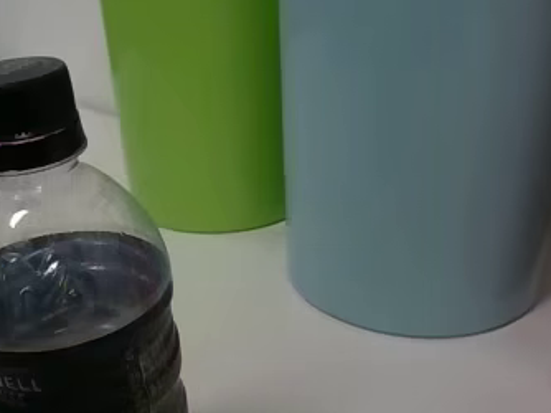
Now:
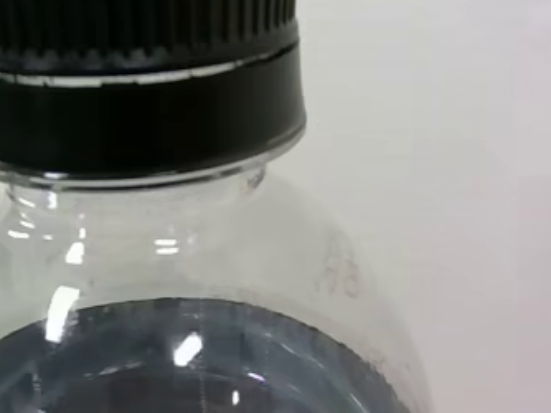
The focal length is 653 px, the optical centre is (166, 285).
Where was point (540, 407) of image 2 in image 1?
out of view
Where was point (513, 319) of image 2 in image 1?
out of view
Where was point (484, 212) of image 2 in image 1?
out of view
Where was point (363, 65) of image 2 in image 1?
out of view
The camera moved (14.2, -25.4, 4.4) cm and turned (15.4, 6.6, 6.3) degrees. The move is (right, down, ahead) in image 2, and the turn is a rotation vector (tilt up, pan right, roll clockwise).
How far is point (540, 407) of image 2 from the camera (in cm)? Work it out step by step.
In image 1: out of view, so can't triangulate
Depth by eye ~ 23.3 cm
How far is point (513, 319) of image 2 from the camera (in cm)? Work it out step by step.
In image 1: out of view, so can't triangulate
Depth by eye ~ 22.8 cm
